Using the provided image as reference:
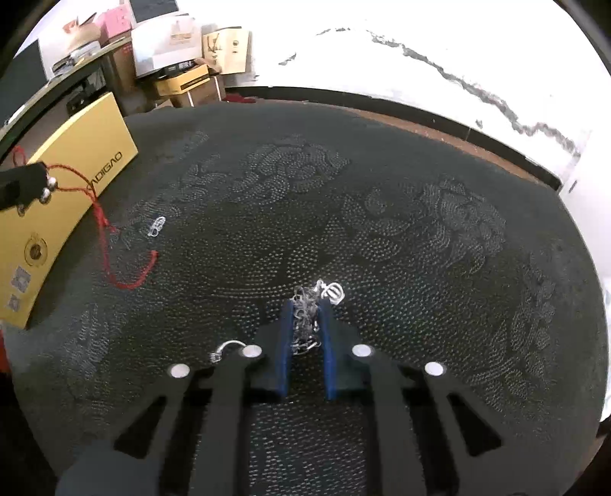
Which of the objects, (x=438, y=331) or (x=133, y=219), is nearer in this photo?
(x=438, y=331)

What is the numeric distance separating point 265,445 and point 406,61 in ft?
4.847

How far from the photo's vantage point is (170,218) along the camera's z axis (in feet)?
0.536

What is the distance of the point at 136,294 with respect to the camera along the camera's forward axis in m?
0.126

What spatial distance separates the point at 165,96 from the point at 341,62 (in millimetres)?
1074

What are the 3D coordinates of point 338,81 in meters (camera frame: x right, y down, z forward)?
(0.188, -1.017, 1.135)

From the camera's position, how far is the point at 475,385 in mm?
88

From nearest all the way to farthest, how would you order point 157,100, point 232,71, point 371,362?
point 371,362 < point 157,100 < point 232,71

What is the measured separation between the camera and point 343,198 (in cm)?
16.5

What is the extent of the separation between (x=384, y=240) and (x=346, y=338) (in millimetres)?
77

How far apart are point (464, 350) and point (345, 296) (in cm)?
7.8

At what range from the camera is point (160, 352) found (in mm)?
106

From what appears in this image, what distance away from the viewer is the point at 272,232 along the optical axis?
0.151 meters

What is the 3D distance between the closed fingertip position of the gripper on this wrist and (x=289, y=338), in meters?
0.042

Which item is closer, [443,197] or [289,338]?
[289,338]

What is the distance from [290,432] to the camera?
85 millimetres

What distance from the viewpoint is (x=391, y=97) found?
109.3 cm

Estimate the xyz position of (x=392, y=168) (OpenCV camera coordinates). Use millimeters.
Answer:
(75, -72, 187)

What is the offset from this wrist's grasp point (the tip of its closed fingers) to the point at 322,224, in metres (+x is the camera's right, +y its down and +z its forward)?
(0.009, -0.053, 0.023)

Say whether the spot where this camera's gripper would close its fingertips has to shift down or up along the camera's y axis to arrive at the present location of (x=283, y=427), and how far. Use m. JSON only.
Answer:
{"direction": "down", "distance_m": 0.047}

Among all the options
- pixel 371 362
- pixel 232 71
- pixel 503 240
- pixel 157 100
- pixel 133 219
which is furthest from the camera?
pixel 232 71

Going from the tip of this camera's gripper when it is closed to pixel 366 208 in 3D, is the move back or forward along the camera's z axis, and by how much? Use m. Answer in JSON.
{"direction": "forward", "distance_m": 0.031}

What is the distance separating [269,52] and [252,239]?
5.186 feet

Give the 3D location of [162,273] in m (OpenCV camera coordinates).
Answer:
(-0.097, 0.016, 0.135)

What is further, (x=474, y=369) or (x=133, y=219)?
(x=133, y=219)

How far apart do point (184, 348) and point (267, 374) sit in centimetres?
6.9

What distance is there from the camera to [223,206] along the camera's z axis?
167 mm
